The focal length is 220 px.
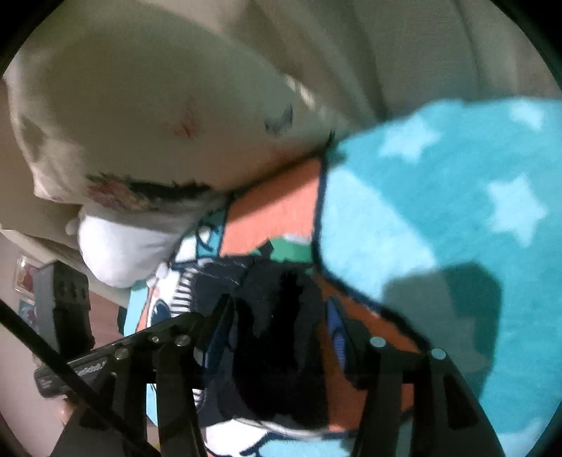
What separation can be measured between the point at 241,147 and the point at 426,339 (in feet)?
0.635

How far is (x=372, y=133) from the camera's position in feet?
0.553

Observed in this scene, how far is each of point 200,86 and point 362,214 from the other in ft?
0.471

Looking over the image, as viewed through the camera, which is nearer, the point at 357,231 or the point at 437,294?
the point at 437,294

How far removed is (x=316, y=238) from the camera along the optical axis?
0.172 meters

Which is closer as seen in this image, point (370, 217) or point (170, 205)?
point (370, 217)

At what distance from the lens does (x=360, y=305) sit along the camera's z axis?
13.4cm

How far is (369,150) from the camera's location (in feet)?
0.536

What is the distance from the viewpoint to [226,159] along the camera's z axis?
0.174 meters

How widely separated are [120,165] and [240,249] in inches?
5.79

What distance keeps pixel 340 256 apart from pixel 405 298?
0.187 ft

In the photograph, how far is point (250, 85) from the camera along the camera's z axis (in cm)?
11.8

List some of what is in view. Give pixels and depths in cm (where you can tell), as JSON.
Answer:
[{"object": "teal star-patterned blanket", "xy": [457, 211], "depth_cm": 10.6}, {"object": "pants", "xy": [274, 334]}]

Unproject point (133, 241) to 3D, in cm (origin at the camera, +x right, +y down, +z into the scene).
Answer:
(-23.2, 0.0, 29.2)

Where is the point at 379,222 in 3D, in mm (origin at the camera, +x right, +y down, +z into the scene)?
(73, -14, 142)

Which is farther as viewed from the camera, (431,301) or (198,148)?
(198,148)

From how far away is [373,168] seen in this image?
156 millimetres

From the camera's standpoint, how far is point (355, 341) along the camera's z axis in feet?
0.252
